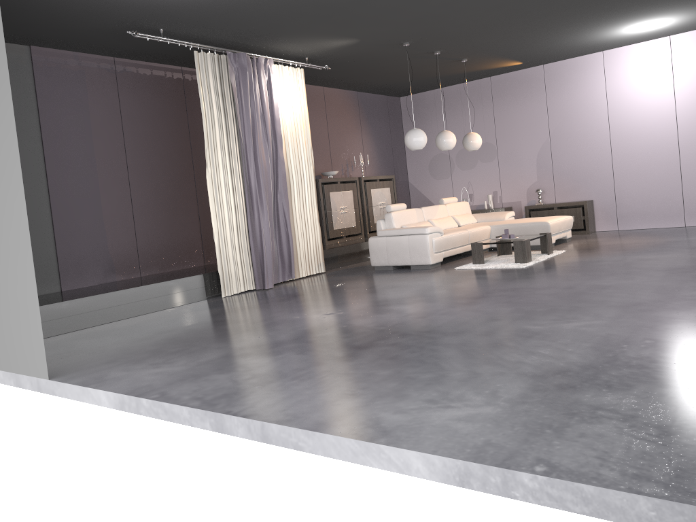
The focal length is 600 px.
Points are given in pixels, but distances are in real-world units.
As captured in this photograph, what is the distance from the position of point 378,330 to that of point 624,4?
563cm

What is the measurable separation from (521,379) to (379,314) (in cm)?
212

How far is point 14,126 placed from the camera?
383cm

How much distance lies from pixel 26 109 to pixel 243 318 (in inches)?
136

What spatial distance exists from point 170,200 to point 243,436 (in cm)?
556

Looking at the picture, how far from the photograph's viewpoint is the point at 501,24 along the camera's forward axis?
7.68 metres

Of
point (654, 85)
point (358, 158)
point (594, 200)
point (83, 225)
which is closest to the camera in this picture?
point (83, 225)

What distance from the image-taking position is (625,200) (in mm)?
10014

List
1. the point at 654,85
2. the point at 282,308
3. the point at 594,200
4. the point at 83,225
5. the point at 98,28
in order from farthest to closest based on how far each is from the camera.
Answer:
the point at 594,200, the point at 654,85, the point at 83,225, the point at 98,28, the point at 282,308

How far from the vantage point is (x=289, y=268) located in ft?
25.3

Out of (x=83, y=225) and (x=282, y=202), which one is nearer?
(x=83, y=225)

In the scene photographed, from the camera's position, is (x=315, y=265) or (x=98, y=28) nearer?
(x=98, y=28)

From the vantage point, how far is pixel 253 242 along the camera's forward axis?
7.24 metres

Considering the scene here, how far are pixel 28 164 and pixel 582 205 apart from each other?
8.41 m

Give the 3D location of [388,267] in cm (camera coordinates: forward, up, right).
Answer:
(795, -48, 53)

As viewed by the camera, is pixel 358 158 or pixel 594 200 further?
pixel 358 158

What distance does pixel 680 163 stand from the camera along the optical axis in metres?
9.48

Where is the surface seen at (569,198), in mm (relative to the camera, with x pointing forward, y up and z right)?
(10567, 581, 3883)

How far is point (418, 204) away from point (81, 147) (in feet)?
23.4

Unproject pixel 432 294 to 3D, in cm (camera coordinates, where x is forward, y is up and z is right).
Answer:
(563, -59, 79)

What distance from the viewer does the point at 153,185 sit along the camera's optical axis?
301 inches

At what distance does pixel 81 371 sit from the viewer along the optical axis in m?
4.03

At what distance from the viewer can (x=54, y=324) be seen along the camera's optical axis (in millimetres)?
5570
